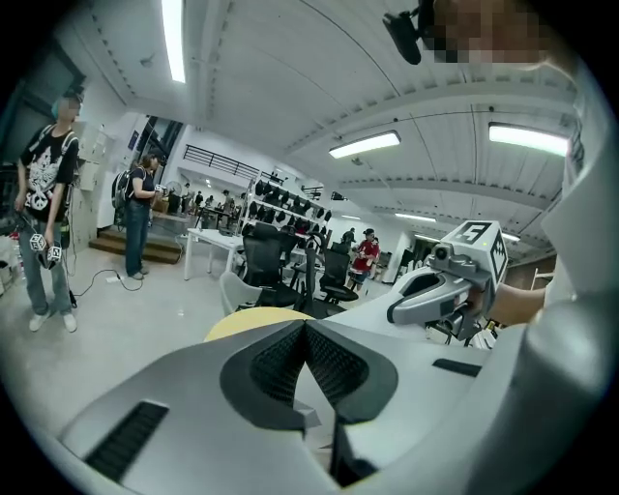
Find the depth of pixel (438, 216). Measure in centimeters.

approximately 358.1 cm

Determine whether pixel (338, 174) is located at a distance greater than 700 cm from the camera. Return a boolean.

false

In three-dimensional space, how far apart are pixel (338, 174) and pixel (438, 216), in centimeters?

approximately 338.8 cm

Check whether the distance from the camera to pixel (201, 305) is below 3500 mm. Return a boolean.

true

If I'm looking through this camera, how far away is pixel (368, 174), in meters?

approximately 3.179 m

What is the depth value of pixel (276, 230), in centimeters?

approximately 190.2 cm

